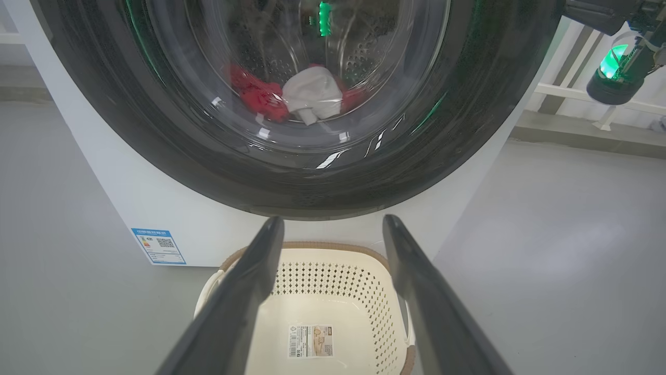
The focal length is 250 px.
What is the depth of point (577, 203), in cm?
87.7
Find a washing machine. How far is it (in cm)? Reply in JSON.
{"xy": [318, 112], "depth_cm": 39.6}
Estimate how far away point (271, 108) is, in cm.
37.9
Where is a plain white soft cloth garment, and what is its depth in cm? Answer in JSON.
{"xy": [310, 91], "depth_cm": 38.4}
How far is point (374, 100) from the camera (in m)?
0.350
